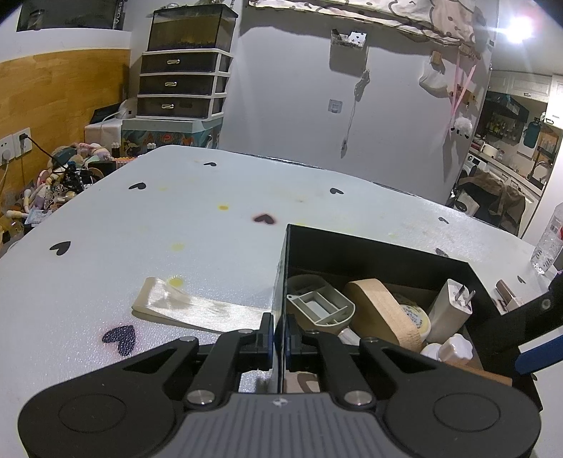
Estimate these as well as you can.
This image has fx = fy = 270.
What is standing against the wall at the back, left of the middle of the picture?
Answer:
It's a stack of dark plastic drawers with a clear-sided bin on top.
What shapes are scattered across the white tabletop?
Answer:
Small dark hearts are scattered across it.
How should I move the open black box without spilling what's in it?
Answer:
Keep it level and support the bottom.
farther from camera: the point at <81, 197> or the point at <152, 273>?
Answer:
The point at <81, 197>
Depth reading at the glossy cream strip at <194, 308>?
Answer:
19.8cm
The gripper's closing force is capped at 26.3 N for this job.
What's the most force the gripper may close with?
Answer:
It may close with at most 26.3 N.
